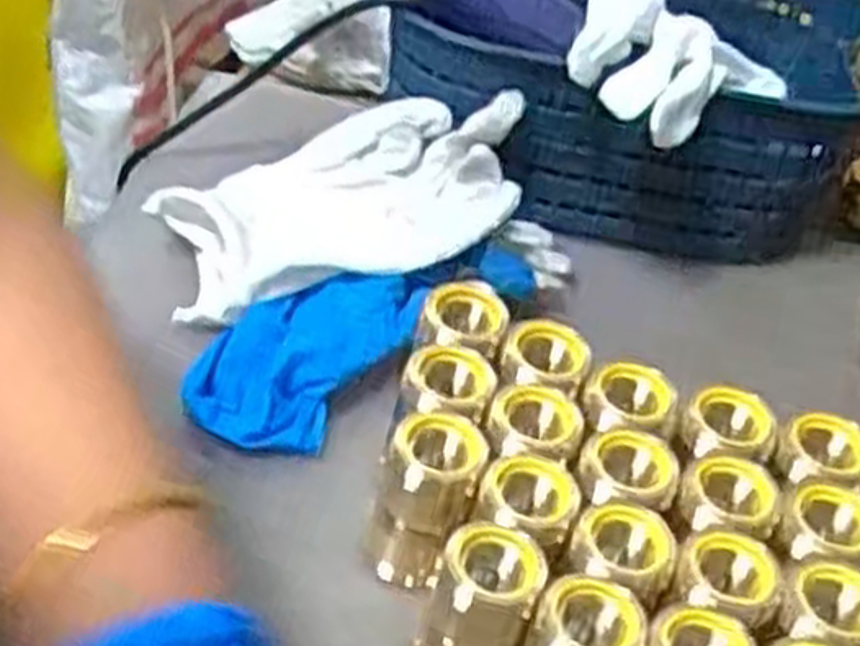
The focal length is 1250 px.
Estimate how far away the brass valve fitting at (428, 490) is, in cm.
42.6
